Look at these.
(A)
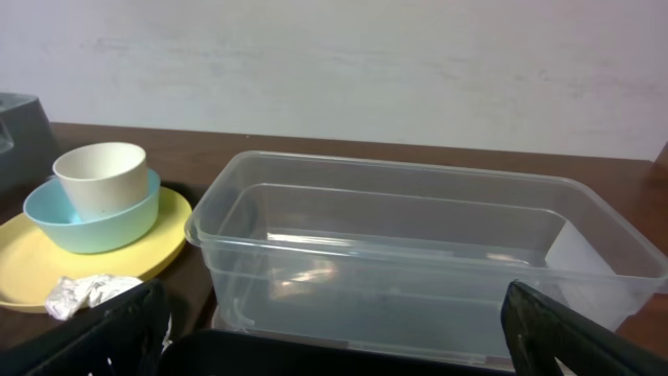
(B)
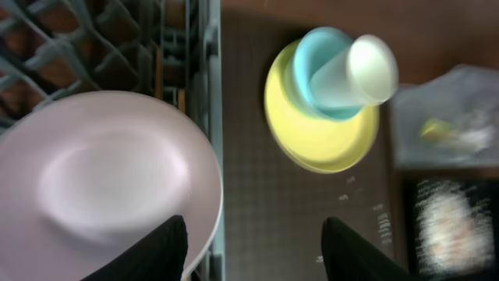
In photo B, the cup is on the right.
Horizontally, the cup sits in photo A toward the left.
